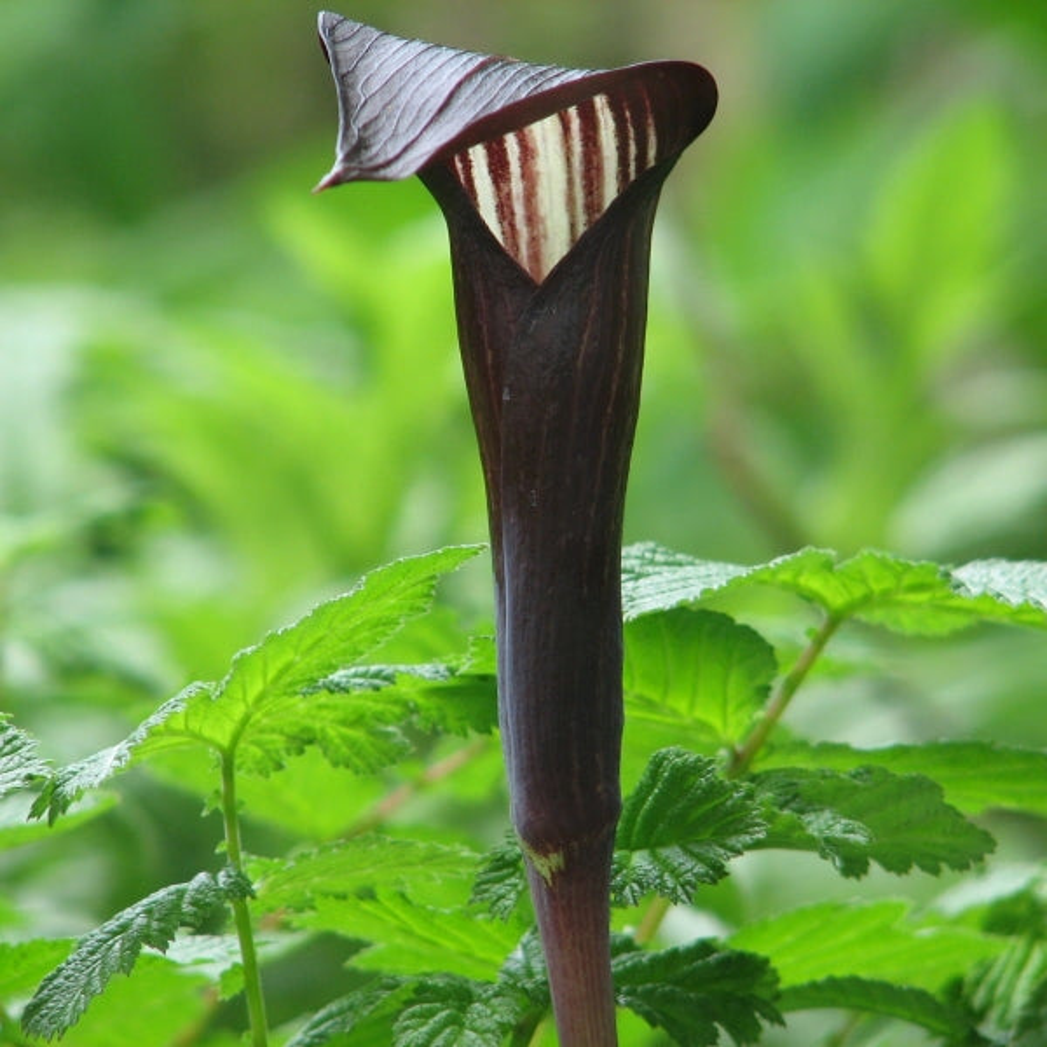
Q: Estimate the distance from the camera to the spathe tube.
A. 1562 millimetres B. 174 millimetres C. 362 millimetres D. 752 millimetres
A: C.
Q: Work out how far the leaf stem located at x=243, y=904 is from the camera's viewpoint.
A. 712 millimetres B. 377 millimetres
A: B.
Q: Checking: how far is the point at x=936, y=763 from my camera right now?
A. 638 millimetres B. 423 millimetres C. 964 millimetres D. 1456 millimetres
A: B.
Q: The spathe tube located at x=543, y=405 from the small green leaflet located at x=288, y=690, distance?
A. 61 millimetres B. 130 millimetres C. 190 millimetres D. 89 millimetres
A: A.
Q: From this vantage point, how far off is the small green leaflet located at x=288, y=690?
A. 694 millimetres B. 2309 millimetres C. 380 millimetres D. 1266 millimetres
A: C.
Q: Give me the range from the camera to the curved spathe flap.
A. 1251 millimetres B. 648 millimetres C. 336 millimetres D. 174 millimetres
A: C.
Q: How far does the camera sit from the point at x=527, y=707?
A. 618 millimetres B. 220 millimetres C. 1036 millimetres D. 368 millimetres
A: D.
Q: How far does the camera sit from the point at x=519, y=541?
A. 238 millimetres B. 369 millimetres C. 153 millimetres D. 572 millimetres
A: B.
